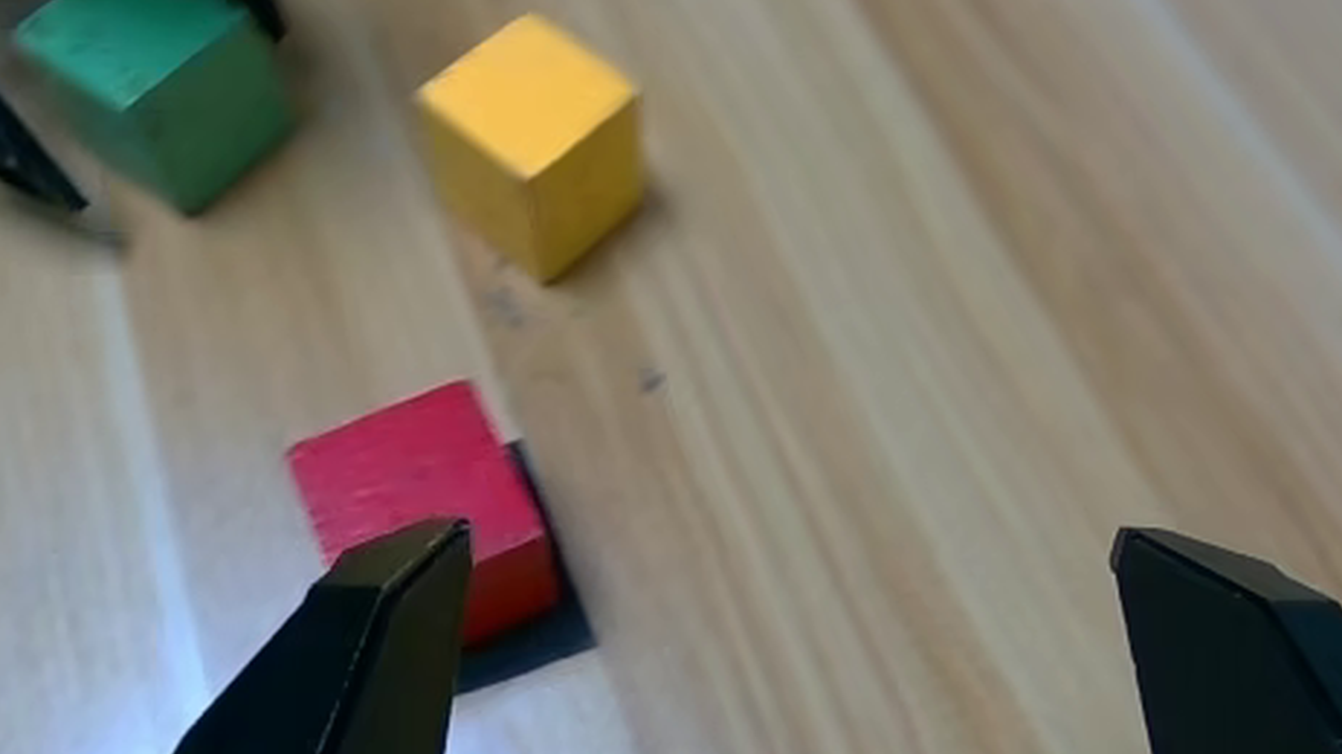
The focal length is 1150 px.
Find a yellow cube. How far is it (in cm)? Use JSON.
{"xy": [528, 123], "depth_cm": 27.0}
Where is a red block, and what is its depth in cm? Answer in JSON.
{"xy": [427, 456], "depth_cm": 22.8}
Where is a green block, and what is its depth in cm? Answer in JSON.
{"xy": [155, 59], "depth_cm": 27.4}
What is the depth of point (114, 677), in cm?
24.4
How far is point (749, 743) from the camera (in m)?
0.244
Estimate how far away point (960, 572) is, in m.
0.265
